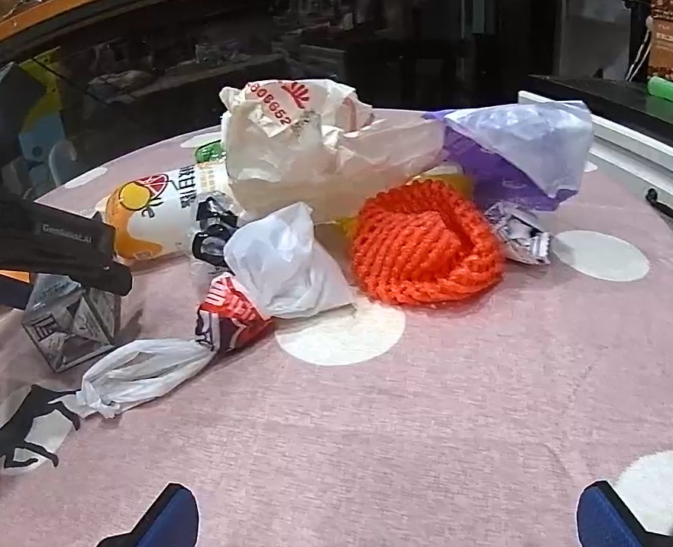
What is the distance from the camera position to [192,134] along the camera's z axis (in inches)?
28.41

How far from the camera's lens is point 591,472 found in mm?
153

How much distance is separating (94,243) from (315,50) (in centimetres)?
207.2

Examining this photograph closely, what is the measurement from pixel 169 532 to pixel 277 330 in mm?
167

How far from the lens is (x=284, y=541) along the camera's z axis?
148mm

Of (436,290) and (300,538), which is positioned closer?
(300,538)

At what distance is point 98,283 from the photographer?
0.24 m

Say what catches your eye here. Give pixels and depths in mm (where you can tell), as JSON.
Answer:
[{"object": "orange net", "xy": [425, 245]}, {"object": "carton", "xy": [69, 322], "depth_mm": 237}]

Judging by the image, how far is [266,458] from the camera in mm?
181

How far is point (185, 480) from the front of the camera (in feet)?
0.58

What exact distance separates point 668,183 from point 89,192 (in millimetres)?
769

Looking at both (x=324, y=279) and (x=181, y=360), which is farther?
(x=324, y=279)

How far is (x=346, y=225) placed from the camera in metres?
0.30

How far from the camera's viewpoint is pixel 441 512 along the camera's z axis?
0.15 meters

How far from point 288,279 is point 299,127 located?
76 millimetres

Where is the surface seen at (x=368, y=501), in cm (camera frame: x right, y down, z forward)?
(1.1, 8.4, 15.9)

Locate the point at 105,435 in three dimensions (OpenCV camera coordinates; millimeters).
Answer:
(-117, 74, 202)

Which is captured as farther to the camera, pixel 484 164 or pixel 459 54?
pixel 459 54
